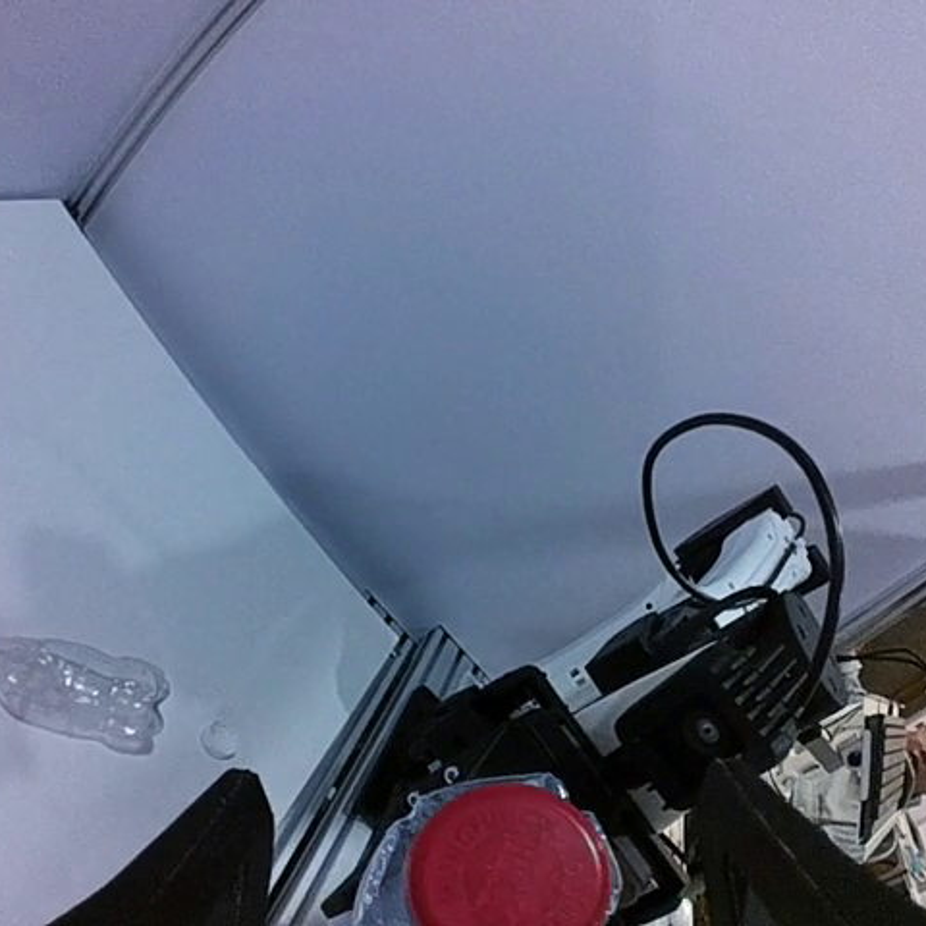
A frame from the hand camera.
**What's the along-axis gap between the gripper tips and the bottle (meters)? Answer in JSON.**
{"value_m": 0.215}

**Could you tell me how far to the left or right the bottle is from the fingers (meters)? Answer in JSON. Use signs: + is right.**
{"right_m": -0.275}

